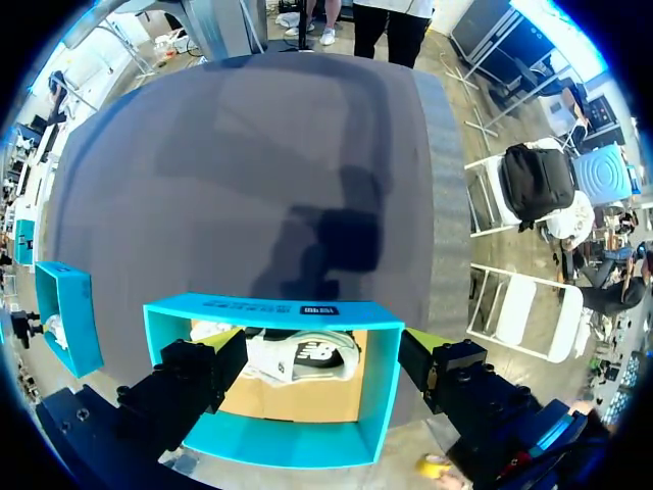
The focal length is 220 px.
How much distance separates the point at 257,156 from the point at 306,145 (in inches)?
3.95

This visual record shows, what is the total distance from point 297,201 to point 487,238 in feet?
5.04

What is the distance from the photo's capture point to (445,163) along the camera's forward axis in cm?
42.0

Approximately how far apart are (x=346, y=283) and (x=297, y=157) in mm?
258

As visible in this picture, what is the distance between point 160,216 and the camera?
36.5 cm

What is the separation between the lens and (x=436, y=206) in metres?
0.41

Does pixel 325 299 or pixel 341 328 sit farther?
pixel 325 299

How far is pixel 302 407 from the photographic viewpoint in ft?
1.20

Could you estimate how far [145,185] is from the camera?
0.36 metres

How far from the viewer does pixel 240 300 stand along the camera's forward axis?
1.140ft

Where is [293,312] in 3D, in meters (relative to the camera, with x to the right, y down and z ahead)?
(-0.044, 0.088, 0.292)

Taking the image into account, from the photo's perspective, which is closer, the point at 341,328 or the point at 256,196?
the point at 341,328

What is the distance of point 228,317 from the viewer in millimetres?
242

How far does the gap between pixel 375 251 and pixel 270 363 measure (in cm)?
26.6

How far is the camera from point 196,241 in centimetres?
37.0

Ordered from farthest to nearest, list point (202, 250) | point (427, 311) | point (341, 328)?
1. point (427, 311)
2. point (202, 250)
3. point (341, 328)

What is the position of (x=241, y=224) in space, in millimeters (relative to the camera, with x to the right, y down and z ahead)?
(-156, -48, 379)

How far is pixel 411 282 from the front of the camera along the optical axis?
39.9cm

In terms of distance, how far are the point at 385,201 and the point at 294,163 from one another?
191mm

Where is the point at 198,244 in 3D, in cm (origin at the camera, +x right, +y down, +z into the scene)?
(-24.7, -1.1, 37.0)

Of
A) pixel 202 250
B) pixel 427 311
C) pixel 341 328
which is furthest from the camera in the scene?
pixel 427 311

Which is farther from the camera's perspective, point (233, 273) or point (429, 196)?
point (429, 196)

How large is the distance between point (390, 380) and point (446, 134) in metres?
0.55
